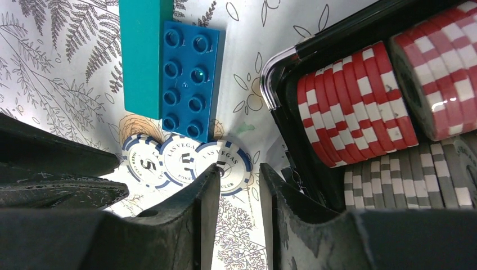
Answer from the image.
the blue toy brick at (193, 48) est. width	0.032 metres.
estimated depth of the blue toy brick at (193, 48)	0.122 metres.
the blue toy brick at (193, 48) max extent	0.061 metres.
the blue-white poker chip at (221, 152) depth value	0.151 metres.
